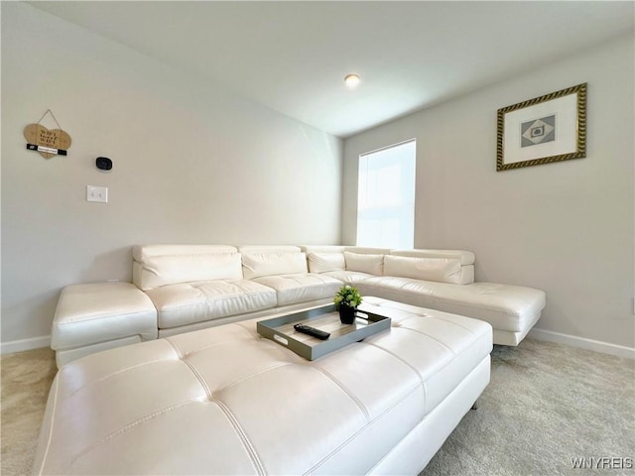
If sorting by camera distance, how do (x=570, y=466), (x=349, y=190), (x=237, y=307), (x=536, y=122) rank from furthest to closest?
(x=349, y=190)
(x=536, y=122)
(x=237, y=307)
(x=570, y=466)

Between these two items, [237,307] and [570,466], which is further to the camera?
[237,307]

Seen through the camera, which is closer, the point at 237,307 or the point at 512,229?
the point at 237,307

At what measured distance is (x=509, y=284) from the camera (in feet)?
8.11

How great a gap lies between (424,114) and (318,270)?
2.32 metres

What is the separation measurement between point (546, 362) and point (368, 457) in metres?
1.97

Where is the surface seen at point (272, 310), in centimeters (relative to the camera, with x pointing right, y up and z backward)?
(-38, -61, -210)

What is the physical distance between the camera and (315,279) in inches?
99.9

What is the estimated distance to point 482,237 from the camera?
2.64 m

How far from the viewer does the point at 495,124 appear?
258cm

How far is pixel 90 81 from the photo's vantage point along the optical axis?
6.79 ft

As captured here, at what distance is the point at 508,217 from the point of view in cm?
248

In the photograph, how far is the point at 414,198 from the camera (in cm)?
323

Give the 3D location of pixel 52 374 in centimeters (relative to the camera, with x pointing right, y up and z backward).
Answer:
(-163, -84, -154)

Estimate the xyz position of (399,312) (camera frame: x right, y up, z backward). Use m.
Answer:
(0.47, -0.43, -1.45)

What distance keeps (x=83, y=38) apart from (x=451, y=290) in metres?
3.63

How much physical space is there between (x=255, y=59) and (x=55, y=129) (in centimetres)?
170

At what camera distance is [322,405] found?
0.66m

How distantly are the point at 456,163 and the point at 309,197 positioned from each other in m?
1.91

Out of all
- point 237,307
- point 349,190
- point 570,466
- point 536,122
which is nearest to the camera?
point 570,466

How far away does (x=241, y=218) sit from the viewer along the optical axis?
118 inches

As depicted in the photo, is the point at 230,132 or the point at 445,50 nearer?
the point at 445,50

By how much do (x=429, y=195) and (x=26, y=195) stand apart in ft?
12.2
